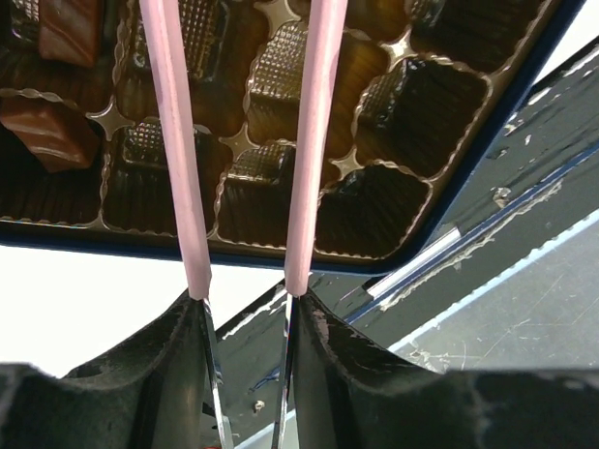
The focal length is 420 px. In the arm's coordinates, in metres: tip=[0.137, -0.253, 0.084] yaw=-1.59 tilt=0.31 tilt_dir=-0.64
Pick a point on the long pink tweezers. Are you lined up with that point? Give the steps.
Long pink tweezers: at (171, 60)
Where the gripper would land: (237, 244)
Error right in the image ≈ -0.018 m
Error up in the image ≈ 0.081 m
Image right, in the arm's axes = (cos(yaw), sin(yaw)) = (cos(-1.59), sin(-1.59)) = (-0.019, -1.000)
Image up, in the arm's axes = (-sin(yaw), cos(yaw)) = (1.000, -0.019)
Move = error right × image right + error up × image up = -0.018 × (-0.019, -1.000) + 0.081 × (1.000, -0.019) = (0.081, 0.016) m
Target = tip + move = (0.137, -0.253) + (0.081, 0.016) = (0.218, -0.237) m
Distance to move = √(0.081² + 0.016²) = 0.083 m
Lined up (within 0.02 m)? 0.083 ≥ 0.02, so no
